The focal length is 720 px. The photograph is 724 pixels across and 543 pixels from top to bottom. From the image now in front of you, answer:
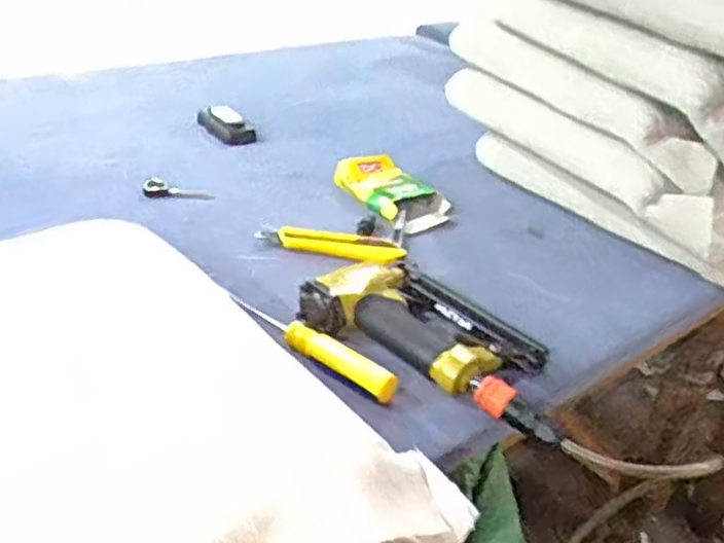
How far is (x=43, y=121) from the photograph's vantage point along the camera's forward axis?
100.4cm

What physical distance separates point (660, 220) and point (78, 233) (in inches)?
23.40

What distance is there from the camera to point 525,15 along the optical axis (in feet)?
2.93

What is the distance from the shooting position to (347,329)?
647 millimetres

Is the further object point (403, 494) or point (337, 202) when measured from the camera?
point (337, 202)

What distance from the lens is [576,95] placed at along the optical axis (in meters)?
0.87

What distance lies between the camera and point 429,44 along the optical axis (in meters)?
1.55

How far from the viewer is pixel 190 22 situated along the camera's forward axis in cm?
239.6

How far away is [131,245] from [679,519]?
53.71 inches

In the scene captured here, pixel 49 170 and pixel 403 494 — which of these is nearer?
pixel 403 494

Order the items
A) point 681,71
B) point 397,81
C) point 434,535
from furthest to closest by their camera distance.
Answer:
point 397,81 → point 681,71 → point 434,535

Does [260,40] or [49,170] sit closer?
[49,170]

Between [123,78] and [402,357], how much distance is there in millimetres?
737

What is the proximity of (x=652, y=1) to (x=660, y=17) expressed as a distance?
0.79 inches

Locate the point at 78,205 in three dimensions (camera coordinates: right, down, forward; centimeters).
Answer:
(-32.5, -7.6, 82.5)

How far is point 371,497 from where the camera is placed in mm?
434

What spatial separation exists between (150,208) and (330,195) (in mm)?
215

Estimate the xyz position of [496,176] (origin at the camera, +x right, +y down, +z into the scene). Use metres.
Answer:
(0.185, -0.131, 0.992)

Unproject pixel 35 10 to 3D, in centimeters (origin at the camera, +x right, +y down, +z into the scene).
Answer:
(-110.5, -88.3, 243.5)

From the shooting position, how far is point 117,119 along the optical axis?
1045 mm

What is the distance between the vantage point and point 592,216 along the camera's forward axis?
88.1 centimetres

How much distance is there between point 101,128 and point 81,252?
1.439 ft

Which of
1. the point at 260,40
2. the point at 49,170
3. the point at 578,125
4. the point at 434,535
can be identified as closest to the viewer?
the point at 434,535
